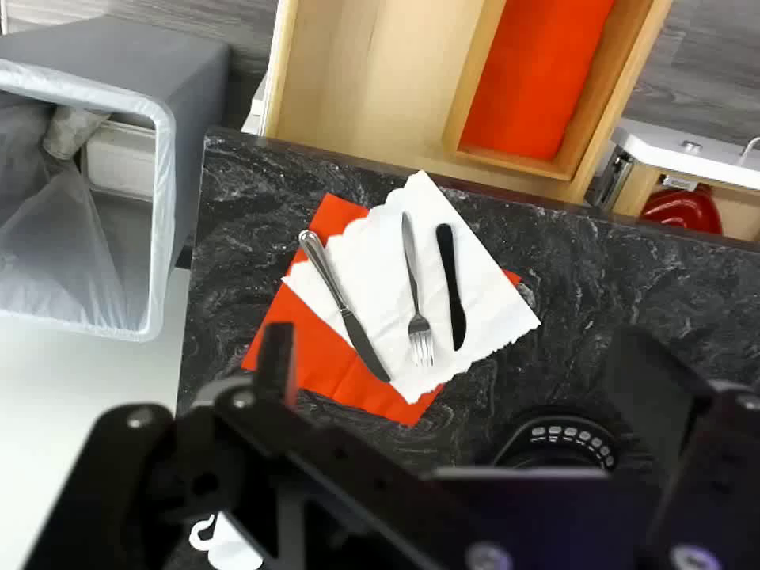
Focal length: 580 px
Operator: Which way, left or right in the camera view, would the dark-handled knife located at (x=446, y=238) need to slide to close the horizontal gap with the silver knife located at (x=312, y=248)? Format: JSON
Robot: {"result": "left"}
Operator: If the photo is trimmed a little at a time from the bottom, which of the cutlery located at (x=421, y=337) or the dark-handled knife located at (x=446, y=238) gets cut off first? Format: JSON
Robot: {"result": "the cutlery"}
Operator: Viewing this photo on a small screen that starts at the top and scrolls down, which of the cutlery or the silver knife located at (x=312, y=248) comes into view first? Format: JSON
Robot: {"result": "the silver knife"}
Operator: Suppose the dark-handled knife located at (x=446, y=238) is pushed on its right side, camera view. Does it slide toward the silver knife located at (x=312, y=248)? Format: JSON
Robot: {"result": "yes"}
